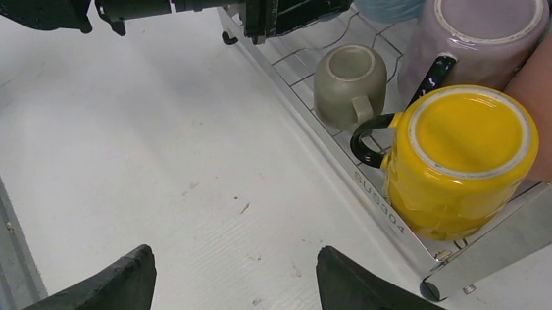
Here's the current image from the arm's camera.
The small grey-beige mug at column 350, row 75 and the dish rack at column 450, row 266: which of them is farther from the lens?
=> small grey-beige mug
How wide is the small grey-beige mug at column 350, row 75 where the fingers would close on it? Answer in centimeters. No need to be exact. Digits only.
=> 6
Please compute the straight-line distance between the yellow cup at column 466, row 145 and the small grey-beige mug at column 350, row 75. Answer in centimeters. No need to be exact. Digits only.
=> 12
